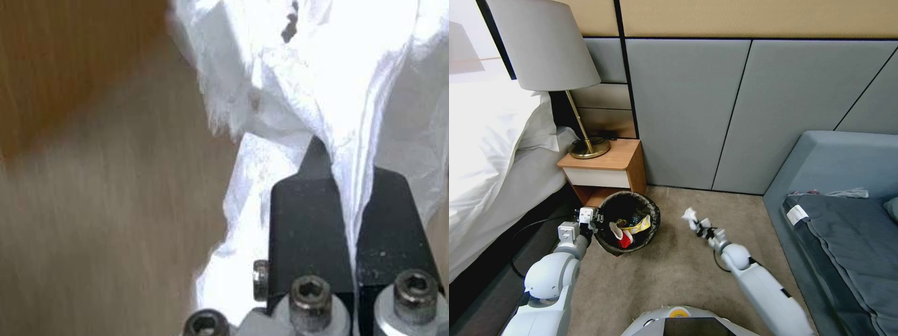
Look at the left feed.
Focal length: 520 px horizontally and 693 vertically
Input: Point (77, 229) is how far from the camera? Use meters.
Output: ~0.561 m
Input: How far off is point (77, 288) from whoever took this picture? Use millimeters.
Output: ~521 mm
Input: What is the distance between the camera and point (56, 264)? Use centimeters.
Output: ~53.7 cm
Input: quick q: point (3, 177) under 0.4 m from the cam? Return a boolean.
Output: false
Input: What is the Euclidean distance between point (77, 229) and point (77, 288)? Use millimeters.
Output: ~56 mm
